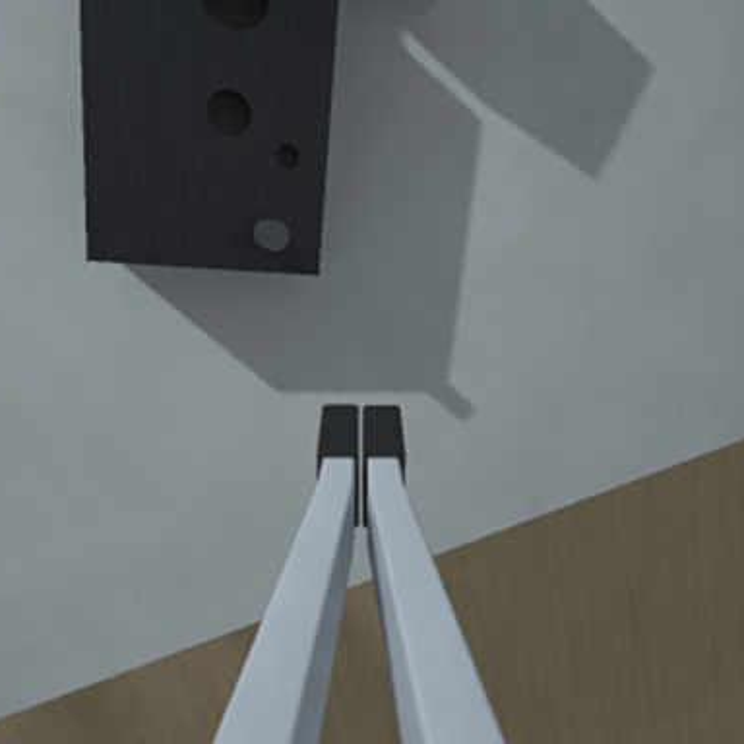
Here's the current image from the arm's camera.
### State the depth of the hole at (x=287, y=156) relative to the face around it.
0.008 m.

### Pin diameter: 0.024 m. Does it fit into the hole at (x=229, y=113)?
Nope.

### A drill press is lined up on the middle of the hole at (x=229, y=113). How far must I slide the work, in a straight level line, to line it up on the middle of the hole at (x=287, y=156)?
0.022 m.

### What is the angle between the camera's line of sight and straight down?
24°.

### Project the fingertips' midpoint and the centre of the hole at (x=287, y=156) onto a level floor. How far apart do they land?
0.074 m.

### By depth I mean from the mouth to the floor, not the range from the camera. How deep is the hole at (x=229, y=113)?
0.011 m.

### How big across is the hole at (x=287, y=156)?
0.008 m.

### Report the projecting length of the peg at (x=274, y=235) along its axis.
0.017 m.

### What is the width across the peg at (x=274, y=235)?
0.009 m.

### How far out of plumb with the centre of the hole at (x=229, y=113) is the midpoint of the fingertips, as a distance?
0.089 m.

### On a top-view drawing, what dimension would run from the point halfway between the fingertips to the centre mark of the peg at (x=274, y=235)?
0.050 m.

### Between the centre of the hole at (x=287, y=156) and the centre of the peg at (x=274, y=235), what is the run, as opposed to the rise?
0.026 m.

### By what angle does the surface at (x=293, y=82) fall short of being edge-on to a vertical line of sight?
90°.

